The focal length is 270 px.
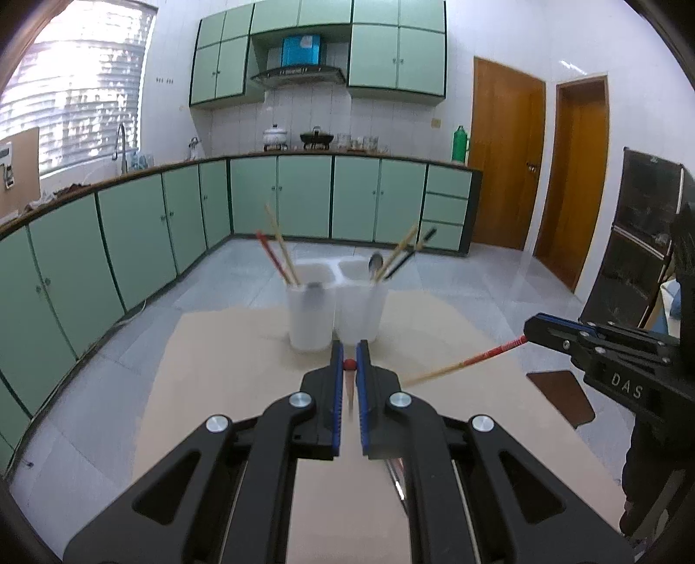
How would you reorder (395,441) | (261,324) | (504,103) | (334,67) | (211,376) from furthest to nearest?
1. (504,103)
2. (334,67)
3. (261,324)
4. (211,376)
5. (395,441)

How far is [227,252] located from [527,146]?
3128mm

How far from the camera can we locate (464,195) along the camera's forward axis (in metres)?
1.93

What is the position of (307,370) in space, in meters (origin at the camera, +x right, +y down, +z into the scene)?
(-0.060, 0.123, 0.368)

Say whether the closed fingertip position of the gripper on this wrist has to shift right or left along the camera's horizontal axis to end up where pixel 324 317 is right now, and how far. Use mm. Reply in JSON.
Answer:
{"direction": "left", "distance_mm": 35}

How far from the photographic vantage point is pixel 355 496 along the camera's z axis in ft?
0.68

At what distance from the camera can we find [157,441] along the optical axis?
22.1 centimetres

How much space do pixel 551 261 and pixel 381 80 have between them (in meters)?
2.47

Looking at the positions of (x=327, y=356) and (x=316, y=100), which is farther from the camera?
(x=316, y=100)

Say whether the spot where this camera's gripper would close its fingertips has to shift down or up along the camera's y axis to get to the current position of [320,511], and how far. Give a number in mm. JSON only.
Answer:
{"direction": "down", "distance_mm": 188}

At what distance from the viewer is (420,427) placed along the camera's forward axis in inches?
2.64

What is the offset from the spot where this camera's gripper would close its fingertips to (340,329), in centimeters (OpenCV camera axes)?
(-1.4, 3.5, 28.2)

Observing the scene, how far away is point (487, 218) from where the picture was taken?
2.53m

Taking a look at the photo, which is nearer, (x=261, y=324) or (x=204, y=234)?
(x=261, y=324)

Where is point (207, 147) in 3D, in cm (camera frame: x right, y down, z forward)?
(-153.6, -148.9, 231.7)

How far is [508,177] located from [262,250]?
254.6cm

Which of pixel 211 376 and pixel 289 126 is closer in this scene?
pixel 211 376

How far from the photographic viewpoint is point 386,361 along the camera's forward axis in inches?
15.51

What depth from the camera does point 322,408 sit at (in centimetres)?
8.0

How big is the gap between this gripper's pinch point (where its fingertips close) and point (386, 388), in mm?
40

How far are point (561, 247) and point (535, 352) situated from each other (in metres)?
1.79

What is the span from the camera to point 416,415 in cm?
7.2

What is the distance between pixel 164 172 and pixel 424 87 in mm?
1966

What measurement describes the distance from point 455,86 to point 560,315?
2256 mm

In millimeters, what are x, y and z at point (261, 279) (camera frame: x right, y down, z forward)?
(-566, -35, 1647)

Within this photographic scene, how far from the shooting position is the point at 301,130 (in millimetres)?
2297

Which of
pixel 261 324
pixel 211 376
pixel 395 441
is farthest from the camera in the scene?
pixel 261 324
